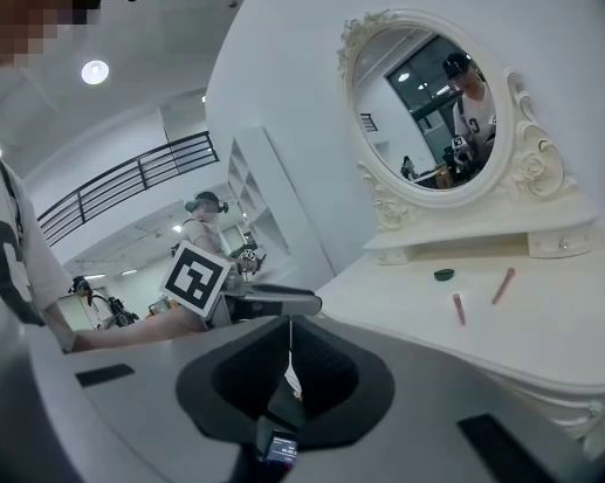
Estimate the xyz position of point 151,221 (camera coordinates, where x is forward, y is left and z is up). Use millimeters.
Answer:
(2877, 3062, 363)

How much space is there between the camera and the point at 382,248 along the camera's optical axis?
0.64 meters

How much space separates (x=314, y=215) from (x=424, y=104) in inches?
37.71

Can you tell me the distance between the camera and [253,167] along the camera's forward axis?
122.5 centimetres

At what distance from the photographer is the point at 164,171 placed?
2836 millimetres

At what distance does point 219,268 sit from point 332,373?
15.2 centimetres

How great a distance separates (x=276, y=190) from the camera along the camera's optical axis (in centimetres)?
128.2

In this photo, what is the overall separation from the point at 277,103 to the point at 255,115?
0.43 meters

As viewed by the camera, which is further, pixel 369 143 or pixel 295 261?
pixel 295 261

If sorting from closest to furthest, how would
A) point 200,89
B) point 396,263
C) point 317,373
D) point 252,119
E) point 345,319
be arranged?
1. point 317,373
2. point 345,319
3. point 396,263
4. point 252,119
5. point 200,89

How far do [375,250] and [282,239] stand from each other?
133.3cm

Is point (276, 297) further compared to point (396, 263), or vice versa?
point (396, 263)

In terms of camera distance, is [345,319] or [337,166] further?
[337,166]

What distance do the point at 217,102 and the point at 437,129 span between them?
2.74m

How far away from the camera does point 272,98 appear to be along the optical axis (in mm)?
996

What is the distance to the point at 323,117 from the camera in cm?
74.7

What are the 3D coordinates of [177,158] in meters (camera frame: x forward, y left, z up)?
(2.938, 2.602, 1.708)

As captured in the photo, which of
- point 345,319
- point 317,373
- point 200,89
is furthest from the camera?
point 200,89

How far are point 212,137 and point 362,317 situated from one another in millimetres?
4020

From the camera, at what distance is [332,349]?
0.07 m

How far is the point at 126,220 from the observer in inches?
95.87

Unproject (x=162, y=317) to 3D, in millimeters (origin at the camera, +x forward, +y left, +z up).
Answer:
(187, 184, -105)

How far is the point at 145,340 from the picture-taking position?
0.17 metres
